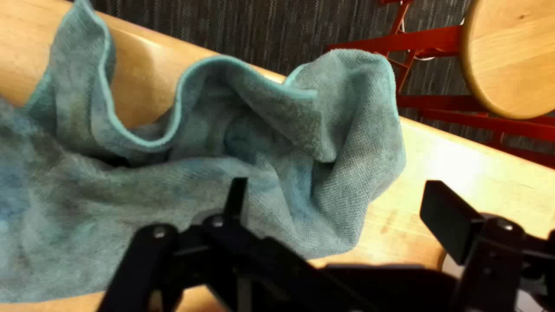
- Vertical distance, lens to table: 9.4 inches
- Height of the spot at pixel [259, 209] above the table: 2.5 inches
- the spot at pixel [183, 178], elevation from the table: 1.7 inches
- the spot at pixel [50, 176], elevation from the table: 1.1 inches
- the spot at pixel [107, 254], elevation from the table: 1.2 inches
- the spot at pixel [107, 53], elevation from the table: 2.0 inches
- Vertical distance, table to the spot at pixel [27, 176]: 1.1 inches
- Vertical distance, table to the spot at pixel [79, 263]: 1.2 inches
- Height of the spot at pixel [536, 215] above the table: 0.0 inches
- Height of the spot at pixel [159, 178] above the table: 1.7 inches
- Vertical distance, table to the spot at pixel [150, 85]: 0.0 inches
